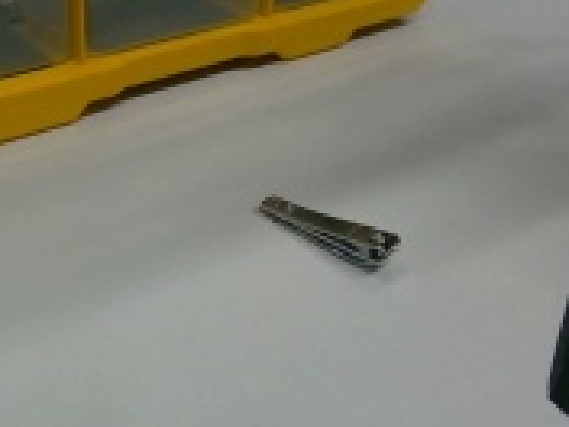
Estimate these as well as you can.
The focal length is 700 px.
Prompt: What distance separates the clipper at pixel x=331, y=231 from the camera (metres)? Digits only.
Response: 0.275

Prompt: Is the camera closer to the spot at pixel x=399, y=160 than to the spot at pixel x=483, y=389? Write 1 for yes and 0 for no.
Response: 0

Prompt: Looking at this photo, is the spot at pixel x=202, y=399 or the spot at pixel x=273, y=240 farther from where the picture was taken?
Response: spot at pixel x=273, y=240

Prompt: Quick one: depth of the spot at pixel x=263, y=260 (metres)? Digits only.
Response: 0.267

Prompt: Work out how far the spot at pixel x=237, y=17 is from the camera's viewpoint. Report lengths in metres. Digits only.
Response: 0.393

